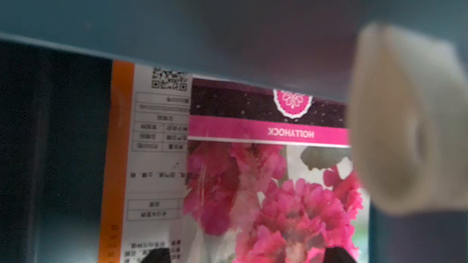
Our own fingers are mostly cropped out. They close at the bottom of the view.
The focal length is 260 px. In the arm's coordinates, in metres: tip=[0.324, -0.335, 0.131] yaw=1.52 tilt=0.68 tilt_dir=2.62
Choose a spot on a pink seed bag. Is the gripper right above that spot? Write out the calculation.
Pink seed bag: at (272, 227)
Going straight down, the gripper lands at: (218, 231)
Offset right in the picture ~ 0.029 m
Offset up in the picture ~ -0.001 m
Picture right, in the arm's axes = (cos(yaw), sin(yaw)) = (cos(1.52), sin(1.52)) = (0.051, 0.999)
Picture up, in the arm's axes = (-sin(yaw), cos(yaw)) = (-0.999, 0.051)
Move = offset right * picture right + offset up * picture up = 0.029 * (0.051, 0.999) + (-0.001) * (-0.999, 0.051) = (0.002, 0.029) m
Goal = tip + move = (0.324, -0.335) + (0.002, 0.029) = (0.326, -0.306) m
Distance to move = sqrt(0.002**2 + 0.029**2) = 0.029 m
Lined up (within 0.02 m)? 0.029 >= 0.02, so no
